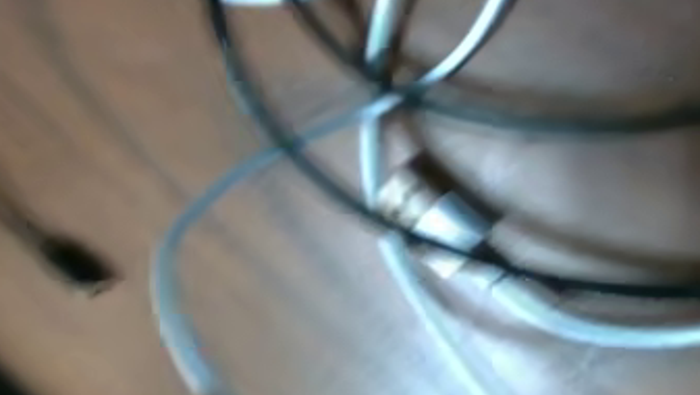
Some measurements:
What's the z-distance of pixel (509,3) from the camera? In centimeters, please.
14 centimeters
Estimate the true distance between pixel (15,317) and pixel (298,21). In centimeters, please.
18 centimeters
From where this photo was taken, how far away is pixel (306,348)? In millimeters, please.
190 millimeters
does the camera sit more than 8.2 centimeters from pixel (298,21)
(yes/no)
yes
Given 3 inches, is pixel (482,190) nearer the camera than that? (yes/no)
no
